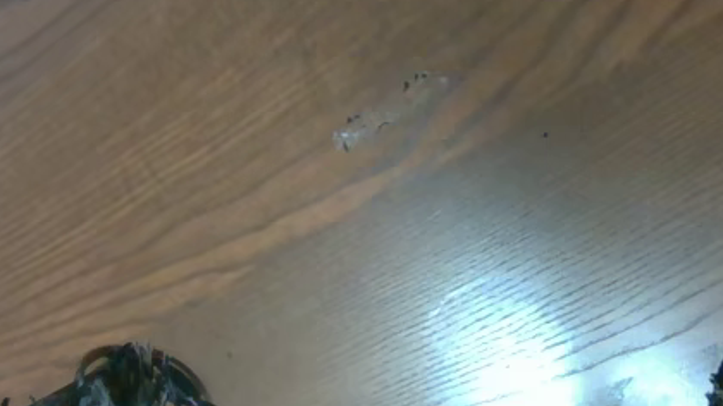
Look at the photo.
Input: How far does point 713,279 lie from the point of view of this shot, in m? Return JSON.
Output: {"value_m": 0.313}
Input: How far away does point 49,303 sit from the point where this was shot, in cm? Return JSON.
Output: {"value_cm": 46.1}
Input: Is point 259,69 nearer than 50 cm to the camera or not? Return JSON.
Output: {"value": true}
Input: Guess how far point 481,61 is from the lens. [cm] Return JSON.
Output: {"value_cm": 31.9}
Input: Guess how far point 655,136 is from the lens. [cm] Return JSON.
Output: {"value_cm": 30.2}
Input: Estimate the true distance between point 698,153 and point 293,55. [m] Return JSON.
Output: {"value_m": 0.247}
